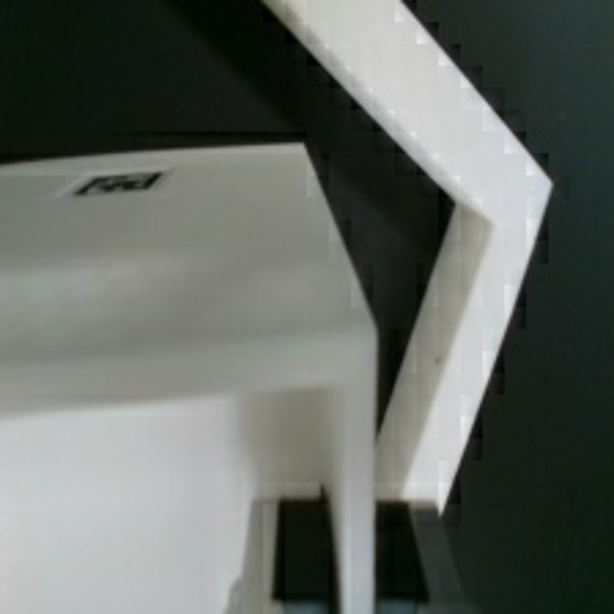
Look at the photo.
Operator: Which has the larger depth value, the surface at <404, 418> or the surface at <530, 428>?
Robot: the surface at <530, 428>
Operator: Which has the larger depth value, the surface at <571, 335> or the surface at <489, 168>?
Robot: the surface at <571, 335>
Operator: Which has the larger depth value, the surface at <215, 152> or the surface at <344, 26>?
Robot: the surface at <215, 152>
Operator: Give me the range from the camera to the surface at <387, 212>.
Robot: 20 cm
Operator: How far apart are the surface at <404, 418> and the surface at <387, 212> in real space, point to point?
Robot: 5 cm
